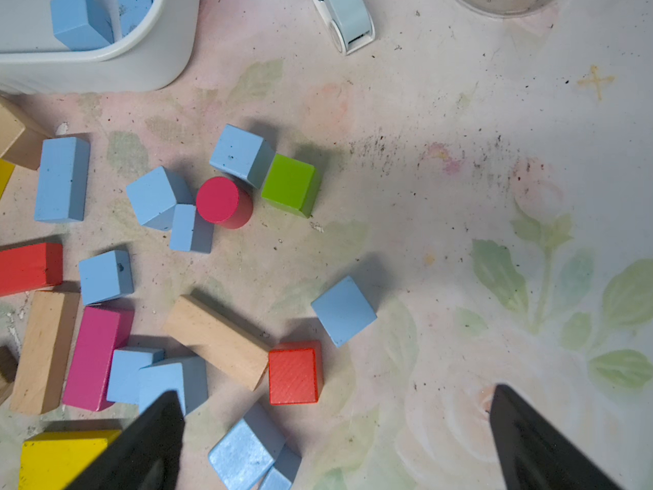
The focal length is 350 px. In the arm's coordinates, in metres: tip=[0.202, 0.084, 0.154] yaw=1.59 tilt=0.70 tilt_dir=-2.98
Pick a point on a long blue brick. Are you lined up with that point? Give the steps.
Long blue brick: at (62, 181)
Where the gripper would land if lowered straight down: (353, 342)
Offset right in the image ~ -0.221 m
Offset up in the image ~ 0.101 m
Image right, in the arm's axes = (cos(yaw), sin(yaw)) = (cos(1.59), sin(1.59)) = (-0.019, 1.000)
Image up, in the arm's axes = (-sin(yaw), cos(yaw)) = (-1.000, -0.019)
Move = offset right * image right + offset up * image up = -0.221 * (-0.019, 1.000) + 0.101 * (-1.000, -0.019) = (-0.097, -0.223) m
Goal = tip + move = (0.202, 0.084) + (-0.097, -0.223) = (0.105, -0.139) m
Length of the move = sqrt((-0.097)**2 + (-0.223)**2) = 0.243 m
Lined up (within 0.02 m)? 0.243 >= 0.02, so no
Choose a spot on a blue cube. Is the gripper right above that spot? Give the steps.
Blue cube: at (345, 313)
Where the gripper would land if lowered straight down: (353, 342)
Offset right in the image ~ -0.004 m
Offset up in the image ~ 0.015 m
Image right, in the arm's axes = (cos(yaw), sin(yaw)) = (cos(1.59), sin(1.59)) = (-0.019, 1.000)
Image up, in the arm's axes = (-sin(yaw), cos(yaw)) = (-1.000, -0.019)
Move = offset right * image right + offset up * image up = -0.004 * (-0.019, 1.000) + 0.015 * (-1.000, -0.019) = (-0.015, -0.004) m
Goal = tip + move = (0.202, 0.084) + (-0.015, -0.004) = (0.187, 0.080) m
Length of the move = sqrt((-0.015)**2 + (-0.004)**2) = 0.016 m
Lined up (within 0.02 m)? 0.016 < 0.02, so yes
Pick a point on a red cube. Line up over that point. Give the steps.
Red cube: at (294, 358)
Where the gripper would land if lowered straight down: (353, 342)
Offset right in the image ~ -0.035 m
Offset up in the image ~ -0.010 m
Image right, in the arm's axes = (cos(yaw), sin(yaw)) = (cos(1.59), sin(1.59)) = (-0.019, 1.000)
Image up, in the arm's axes = (-sin(yaw), cos(yaw)) = (-1.000, -0.019)
Move = offset right * image right + offset up * image up = -0.035 * (-0.019, 1.000) + (-0.010) * (-1.000, -0.019) = (0.011, -0.035) m
Goal = tip + move = (0.202, 0.084) + (0.011, -0.035) = (0.213, 0.049) m
Length of the move = sqrt(0.011**2 + (-0.035)**2) = 0.037 m
Lined up to begin with (within 0.02 m)? 0.037 >= 0.02, so no
